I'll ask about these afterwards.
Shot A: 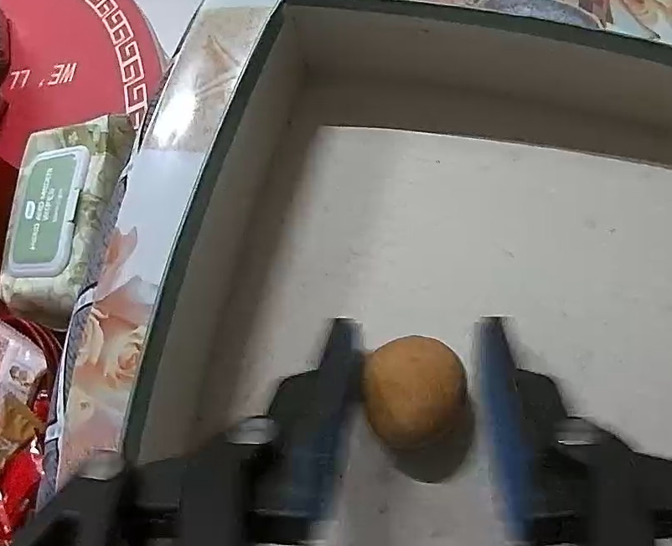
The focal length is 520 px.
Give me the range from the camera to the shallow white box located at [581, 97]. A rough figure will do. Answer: 135 mm
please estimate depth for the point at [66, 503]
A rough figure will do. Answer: 64 mm
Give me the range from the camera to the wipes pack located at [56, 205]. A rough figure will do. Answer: 336 mm
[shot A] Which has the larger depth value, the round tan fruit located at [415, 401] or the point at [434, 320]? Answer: the point at [434, 320]
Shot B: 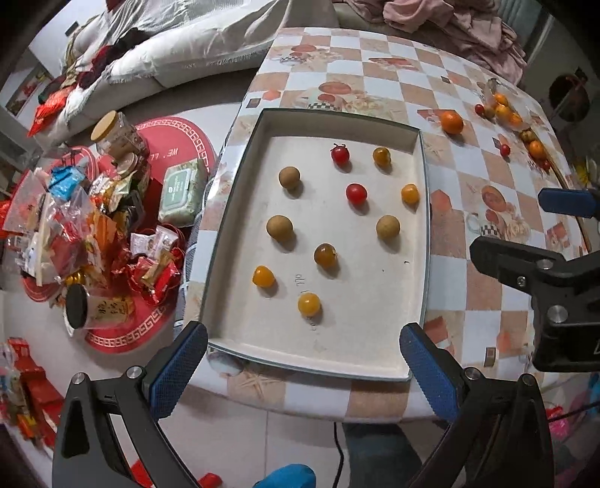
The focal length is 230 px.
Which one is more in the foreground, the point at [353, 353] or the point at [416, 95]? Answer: the point at [353, 353]
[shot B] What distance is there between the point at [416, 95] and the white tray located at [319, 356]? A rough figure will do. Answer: 428 mm
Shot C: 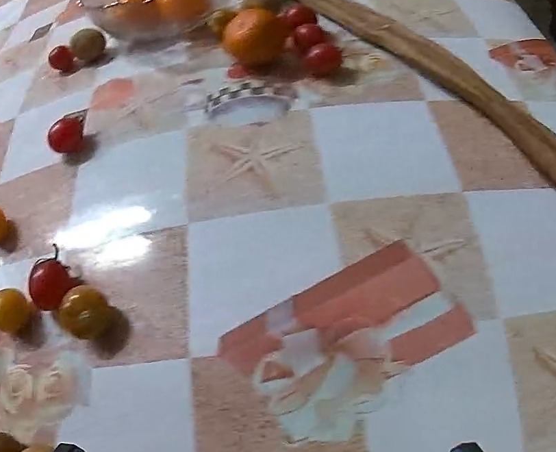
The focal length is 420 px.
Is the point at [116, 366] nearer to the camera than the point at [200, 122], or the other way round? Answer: the point at [116, 366]
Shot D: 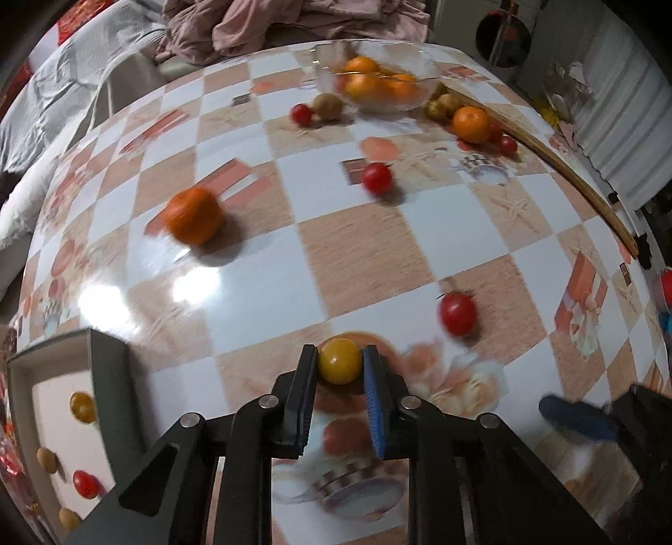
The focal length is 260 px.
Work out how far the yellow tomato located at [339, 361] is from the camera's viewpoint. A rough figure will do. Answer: 113 mm
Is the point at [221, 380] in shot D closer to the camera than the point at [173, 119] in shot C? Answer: yes
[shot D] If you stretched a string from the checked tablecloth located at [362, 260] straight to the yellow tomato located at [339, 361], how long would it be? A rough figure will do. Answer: 61 mm
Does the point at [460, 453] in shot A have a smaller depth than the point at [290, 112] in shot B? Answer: yes
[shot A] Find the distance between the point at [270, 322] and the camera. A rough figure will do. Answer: 143 mm
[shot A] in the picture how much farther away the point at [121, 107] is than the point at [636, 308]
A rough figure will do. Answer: 301 mm
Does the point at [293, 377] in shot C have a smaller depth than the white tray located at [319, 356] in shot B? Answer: yes
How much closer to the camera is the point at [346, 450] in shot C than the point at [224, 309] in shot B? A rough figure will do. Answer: 97 mm
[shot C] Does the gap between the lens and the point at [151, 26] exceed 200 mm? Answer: yes
